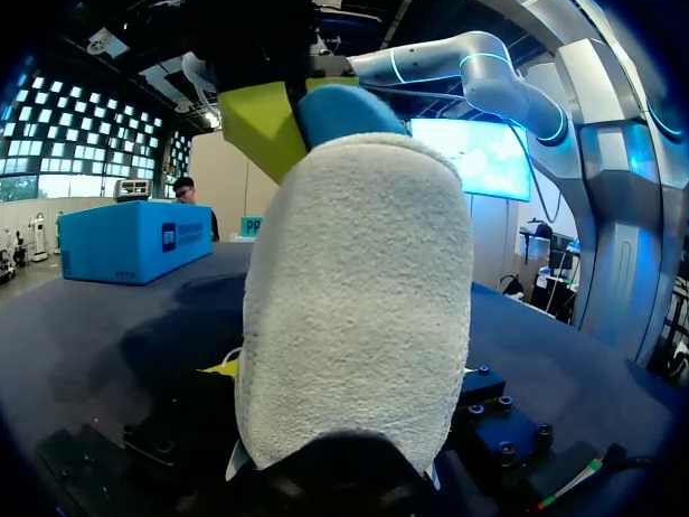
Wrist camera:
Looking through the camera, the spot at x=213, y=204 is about 2.27 m away.
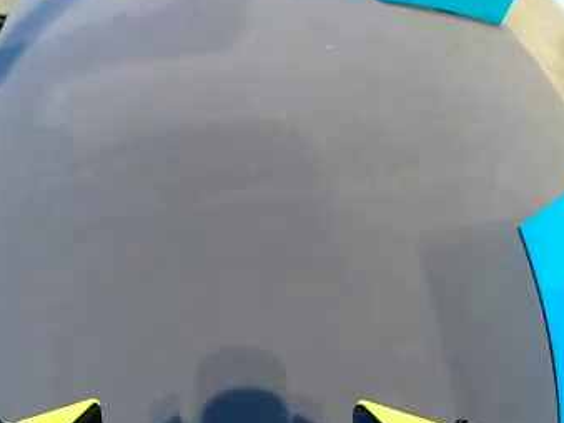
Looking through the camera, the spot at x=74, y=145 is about 0.32 m away.
